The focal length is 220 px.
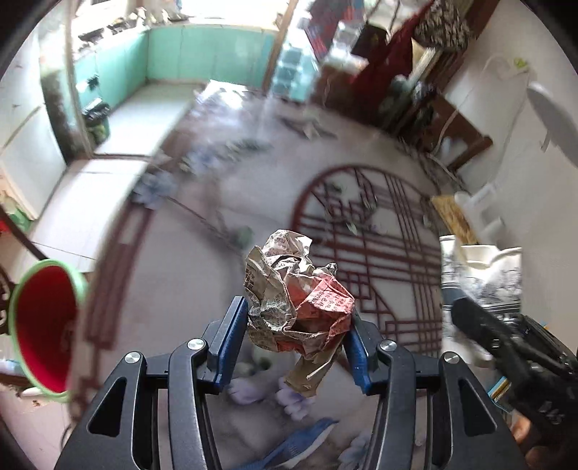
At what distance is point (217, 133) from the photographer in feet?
1.125

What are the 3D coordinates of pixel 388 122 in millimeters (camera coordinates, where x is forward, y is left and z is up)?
(970, -523, 646)

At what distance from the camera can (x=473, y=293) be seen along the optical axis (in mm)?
103

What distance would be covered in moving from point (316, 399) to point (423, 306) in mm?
212

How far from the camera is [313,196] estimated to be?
0.328 metres

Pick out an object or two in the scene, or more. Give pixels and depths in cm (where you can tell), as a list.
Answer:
- crumpled paper wad (298, 304): 9.8 cm
- counter (173, 289): 20.8 cm
- small dark bin (96, 118)

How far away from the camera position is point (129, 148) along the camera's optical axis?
1194 millimetres

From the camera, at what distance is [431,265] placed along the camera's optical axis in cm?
33.8

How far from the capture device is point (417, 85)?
71.6 cm

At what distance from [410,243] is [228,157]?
1.091 ft

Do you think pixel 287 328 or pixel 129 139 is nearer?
pixel 287 328

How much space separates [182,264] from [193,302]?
0.147 feet

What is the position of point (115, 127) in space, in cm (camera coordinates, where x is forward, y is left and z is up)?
(125.5, 148.6, 98.6)

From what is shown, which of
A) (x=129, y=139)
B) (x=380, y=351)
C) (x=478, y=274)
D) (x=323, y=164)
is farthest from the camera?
(x=129, y=139)

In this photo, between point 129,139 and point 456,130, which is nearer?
point 456,130

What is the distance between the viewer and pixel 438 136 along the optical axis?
2.272 ft

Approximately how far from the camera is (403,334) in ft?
0.842

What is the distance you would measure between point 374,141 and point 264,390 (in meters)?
0.563
